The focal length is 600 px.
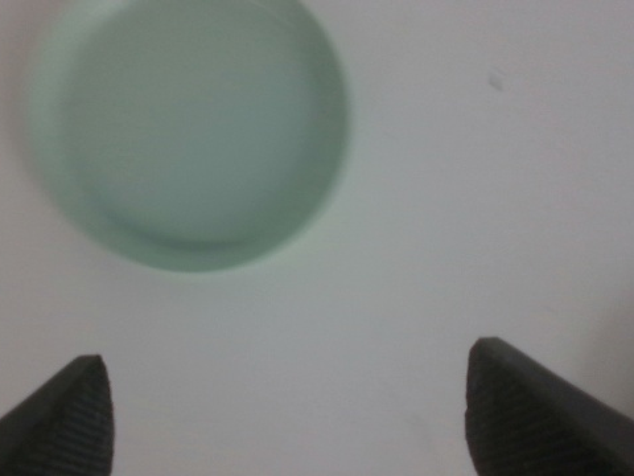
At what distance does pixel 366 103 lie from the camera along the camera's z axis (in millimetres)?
373

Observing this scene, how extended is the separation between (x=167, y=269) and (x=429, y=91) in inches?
7.61

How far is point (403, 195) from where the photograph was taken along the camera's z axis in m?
0.364

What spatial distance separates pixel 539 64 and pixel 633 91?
0.060 meters

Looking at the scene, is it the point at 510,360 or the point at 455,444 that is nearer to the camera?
the point at 510,360

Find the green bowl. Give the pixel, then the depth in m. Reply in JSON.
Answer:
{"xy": [189, 132], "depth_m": 0.358}

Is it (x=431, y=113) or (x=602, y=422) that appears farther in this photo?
(x=431, y=113)

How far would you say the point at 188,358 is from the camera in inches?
13.33

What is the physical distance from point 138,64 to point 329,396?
0.230 meters

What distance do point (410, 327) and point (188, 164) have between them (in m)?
0.162

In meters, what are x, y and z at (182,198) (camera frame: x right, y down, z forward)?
(-0.080, -0.023, 0.351)

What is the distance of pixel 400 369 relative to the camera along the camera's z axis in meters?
0.346

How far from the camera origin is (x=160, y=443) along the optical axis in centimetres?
33.0

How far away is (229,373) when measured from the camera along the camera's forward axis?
13.35 inches

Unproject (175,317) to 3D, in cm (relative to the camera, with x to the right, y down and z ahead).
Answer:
(-8.2, 4.6, 34.2)

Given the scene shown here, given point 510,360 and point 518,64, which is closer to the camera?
point 510,360

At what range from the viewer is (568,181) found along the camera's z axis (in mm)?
373

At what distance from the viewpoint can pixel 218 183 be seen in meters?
0.354
